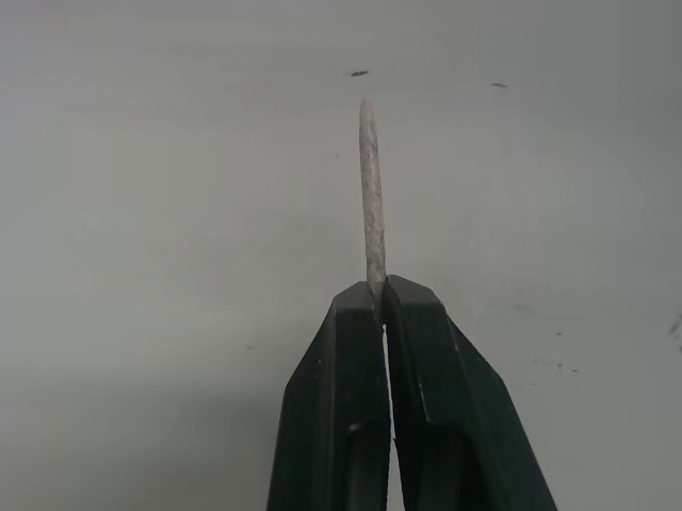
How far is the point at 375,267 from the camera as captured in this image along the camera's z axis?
0.100 metres

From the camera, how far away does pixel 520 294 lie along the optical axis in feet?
0.473

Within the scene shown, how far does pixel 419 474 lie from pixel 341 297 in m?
0.034

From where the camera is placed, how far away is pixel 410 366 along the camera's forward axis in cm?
6.5

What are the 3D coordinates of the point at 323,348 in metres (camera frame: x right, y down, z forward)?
(-0.003, 0.016, 0.071)

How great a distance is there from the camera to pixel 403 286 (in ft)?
0.280

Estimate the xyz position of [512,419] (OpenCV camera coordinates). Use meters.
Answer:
(0.025, 0.024, 0.060)

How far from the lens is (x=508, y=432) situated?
59mm

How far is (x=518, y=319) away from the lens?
0.459 ft

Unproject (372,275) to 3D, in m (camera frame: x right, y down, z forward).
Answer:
(0.007, 0.005, 0.097)

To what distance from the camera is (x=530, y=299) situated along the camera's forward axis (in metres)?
0.144

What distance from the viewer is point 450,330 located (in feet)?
0.230

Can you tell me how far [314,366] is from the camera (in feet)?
0.226
